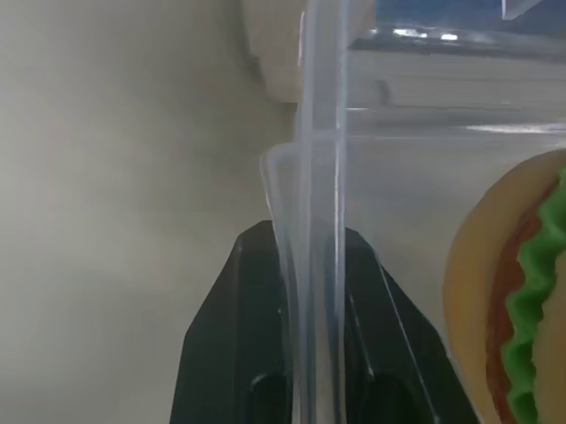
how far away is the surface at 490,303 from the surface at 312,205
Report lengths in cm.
4.8 cm
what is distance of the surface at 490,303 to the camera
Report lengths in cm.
9.9 cm
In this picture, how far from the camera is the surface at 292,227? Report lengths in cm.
8.1 cm
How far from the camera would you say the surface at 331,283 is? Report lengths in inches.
3.0 in
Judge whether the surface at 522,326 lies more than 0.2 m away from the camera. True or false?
false
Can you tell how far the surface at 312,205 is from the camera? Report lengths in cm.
8.1 cm
